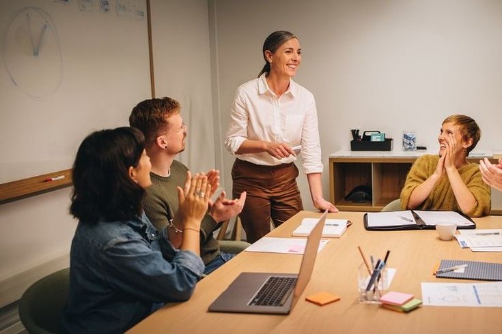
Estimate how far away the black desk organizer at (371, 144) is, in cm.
449.6
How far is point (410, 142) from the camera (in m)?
4.46
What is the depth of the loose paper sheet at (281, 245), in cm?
239.1
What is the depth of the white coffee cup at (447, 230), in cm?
236.7
